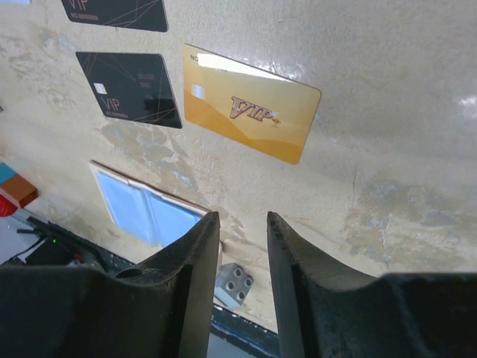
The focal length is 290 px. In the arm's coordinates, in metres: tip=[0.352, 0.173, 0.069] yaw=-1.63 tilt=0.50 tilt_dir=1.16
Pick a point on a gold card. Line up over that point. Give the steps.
Gold card: at (262, 110)
Where the gripper would land: (283, 159)
Gap right in the image ≈ -0.015 m
Gap up in the image ≈ 0.031 m
Image right, in the arm's axes = (cos(yaw), sin(yaw)) = (cos(-1.63), sin(-1.63)) = (-0.059, -0.998)
Image up, in the arm's axes = (-sin(yaw), cos(yaw)) = (0.998, -0.059)
Move = gap right × image right + gap up × image up = -0.015 × (-0.059, -0.998) + 0.031 × (0.998, -0.059) = (0.032, 0.013) m
Target = tip + move = (0.352, 0.173) + (0.032, 0.013) = (0.384, 0.186) m
Distance to move = √(0.032² + 0.013²) = 0.035 m
Lined up to begin with (within 0.02 m)? 0.035 ≥ 0.02, so no
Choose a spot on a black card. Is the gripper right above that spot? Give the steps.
Black card: at (130, 85)
Where the gripper would land: (283, 159)
Gap right in the image ≈ -0.121 m
Gap up in the image ≈ 0.027 m
Image right, in the arm's axes = (cos(yaw), sin(yaw)) = (cos(-1.63), sin(-1.63)) = (-0.059, -0.998)
Image up, in the arm's axes = (-sin(yaw), cos(yaw)) = (0.998, -0.059)
Move = gap right × image right + gap up × image up = -0.121 × (-0.059, -0.998) + 0.027 × (0.998, -0.059) = (0.034, 0.119) m
Target = tip + move = (0.352, 0.173) + (0.034, 0.119) = (0.386, 0.292) m
Distance to move = √(0.034² + 0.119²) = 0.124 m
Lined up (within 0.02 m)? 0.124 ≥ 0.02, so no
